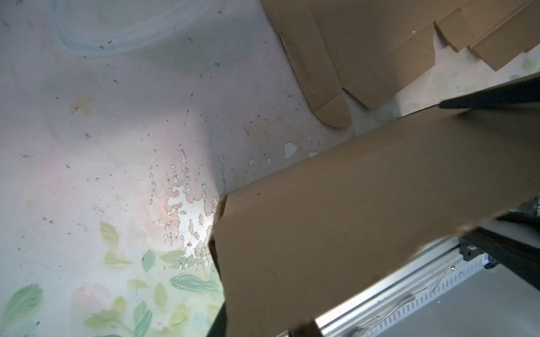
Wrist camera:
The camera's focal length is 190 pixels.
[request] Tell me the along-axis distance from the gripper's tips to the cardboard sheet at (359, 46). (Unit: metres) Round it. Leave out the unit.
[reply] 0.23
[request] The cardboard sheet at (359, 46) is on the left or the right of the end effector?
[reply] right
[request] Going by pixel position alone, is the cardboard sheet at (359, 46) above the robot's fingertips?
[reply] yes
